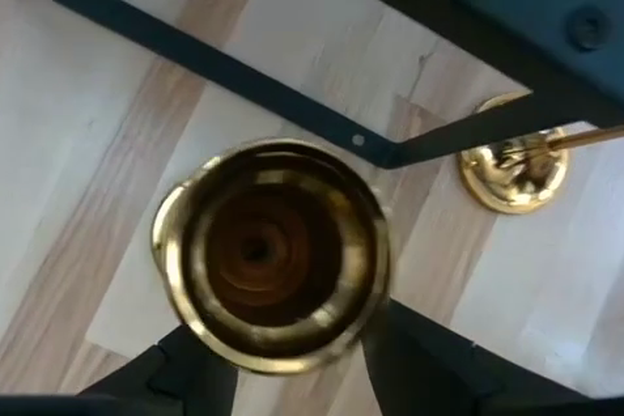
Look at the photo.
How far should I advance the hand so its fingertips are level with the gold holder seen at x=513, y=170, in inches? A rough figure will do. approximately 5 in
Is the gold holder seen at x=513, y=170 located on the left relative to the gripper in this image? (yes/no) no
